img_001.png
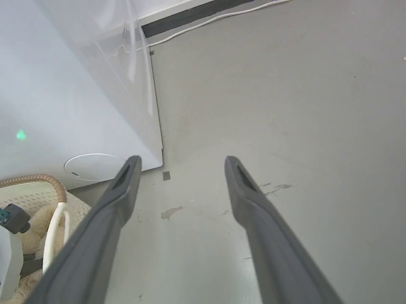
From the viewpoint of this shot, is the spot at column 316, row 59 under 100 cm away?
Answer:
yep
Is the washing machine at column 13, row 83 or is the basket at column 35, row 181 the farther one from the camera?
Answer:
the basket
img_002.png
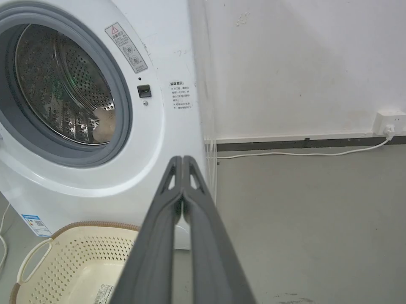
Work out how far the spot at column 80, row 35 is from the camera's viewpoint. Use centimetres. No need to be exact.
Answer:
31 cm
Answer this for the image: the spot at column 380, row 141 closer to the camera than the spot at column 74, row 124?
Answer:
nope
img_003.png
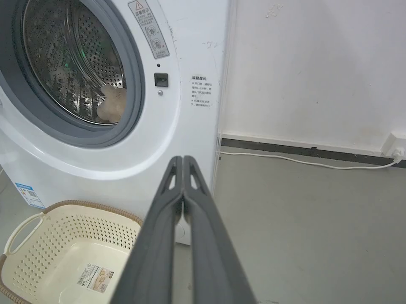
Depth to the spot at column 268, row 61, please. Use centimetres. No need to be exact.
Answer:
76 cm
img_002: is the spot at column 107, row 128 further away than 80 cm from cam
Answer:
nope
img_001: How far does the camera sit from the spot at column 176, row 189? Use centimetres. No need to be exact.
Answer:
43 cm
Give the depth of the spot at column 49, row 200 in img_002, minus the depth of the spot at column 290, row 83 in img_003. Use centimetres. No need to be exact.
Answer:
-27 cm
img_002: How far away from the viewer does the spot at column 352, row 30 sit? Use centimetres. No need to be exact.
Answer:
73 cm
